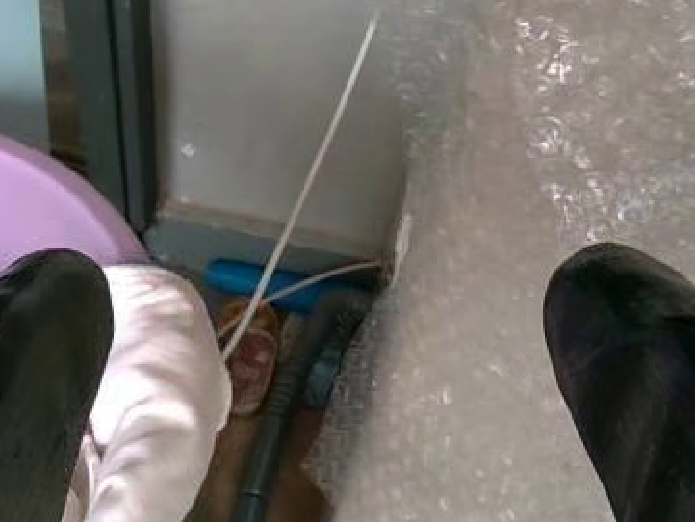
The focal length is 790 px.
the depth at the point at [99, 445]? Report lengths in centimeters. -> around 27.8 centimeters
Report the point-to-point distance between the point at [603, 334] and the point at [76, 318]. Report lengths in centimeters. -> around 6.1 centimeters
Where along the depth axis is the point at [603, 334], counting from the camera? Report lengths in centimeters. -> around 8.9 centimeters
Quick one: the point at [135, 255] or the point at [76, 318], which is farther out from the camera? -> the point at [135, 255]
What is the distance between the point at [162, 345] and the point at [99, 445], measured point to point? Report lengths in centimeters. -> around 4.4 centimeters
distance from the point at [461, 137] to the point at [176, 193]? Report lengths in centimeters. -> around 78.4 centimeters
